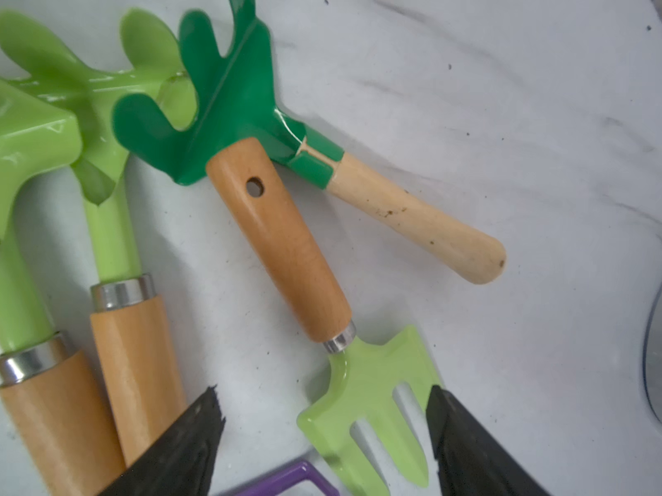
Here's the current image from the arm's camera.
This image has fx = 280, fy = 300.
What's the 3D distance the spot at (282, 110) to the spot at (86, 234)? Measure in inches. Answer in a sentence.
Measured in 3D, the distance from the spot at (282, 110) to the spot at (86, 234) is 3.6 inches.
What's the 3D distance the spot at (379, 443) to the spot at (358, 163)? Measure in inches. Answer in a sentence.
Measured in 3D, the distance from the spot at (379, 443) to the spot at (358, 163) is 5.3 inches.
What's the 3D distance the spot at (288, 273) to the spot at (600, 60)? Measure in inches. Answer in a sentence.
Measured in 3D, the distance from the spot at (288, 273) to the spot at (600, 60) is 9.1 inches.
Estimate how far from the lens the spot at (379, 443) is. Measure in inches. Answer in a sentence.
Along the camera's viewing axis, the spot at (379, 443) is 5.9 inches out.
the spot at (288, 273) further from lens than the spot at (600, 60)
no
